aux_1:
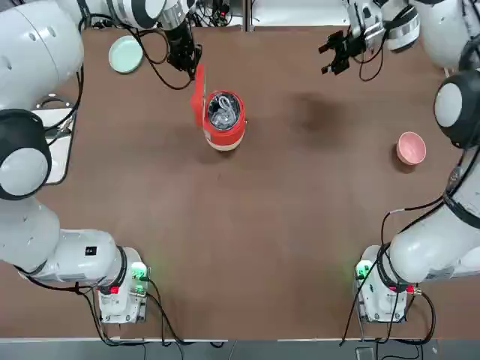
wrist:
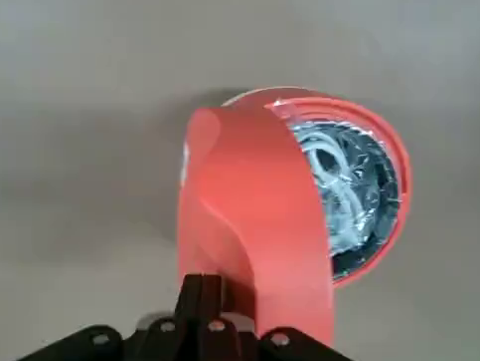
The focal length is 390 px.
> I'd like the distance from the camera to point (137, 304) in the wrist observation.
49.7 centimetres
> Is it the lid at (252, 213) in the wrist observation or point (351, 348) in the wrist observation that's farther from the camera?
point (351, 348) in the wrist observation
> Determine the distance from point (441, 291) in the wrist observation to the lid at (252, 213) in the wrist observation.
51.9 centimetres
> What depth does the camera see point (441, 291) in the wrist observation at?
56.5 centimetres
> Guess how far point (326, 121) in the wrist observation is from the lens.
27.7 centimetres
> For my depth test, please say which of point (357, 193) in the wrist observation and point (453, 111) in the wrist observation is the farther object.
point (453, 111) in the wrist observation
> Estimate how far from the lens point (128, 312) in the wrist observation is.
49.8 centimetres
